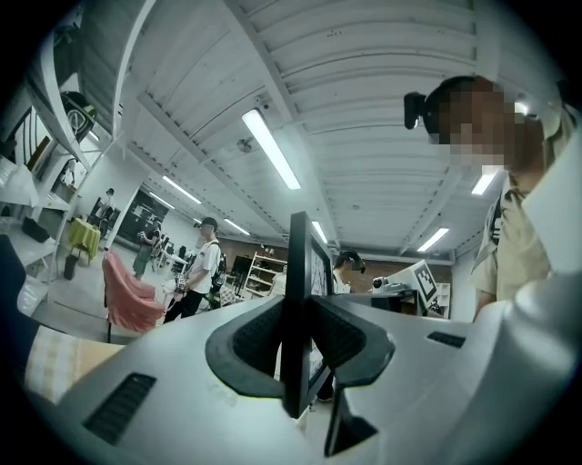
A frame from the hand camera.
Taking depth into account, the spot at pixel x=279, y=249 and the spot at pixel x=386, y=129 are 14.3 ft apart.
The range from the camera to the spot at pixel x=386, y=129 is 3.7 ft.
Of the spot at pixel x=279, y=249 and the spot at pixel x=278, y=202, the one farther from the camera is the spot at pixel x=279, y=249.
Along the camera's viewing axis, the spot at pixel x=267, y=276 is 15.6 ft out.
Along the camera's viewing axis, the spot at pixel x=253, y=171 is 7.9 ft out.
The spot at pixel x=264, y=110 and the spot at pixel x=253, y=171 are 4.1 ft apart.
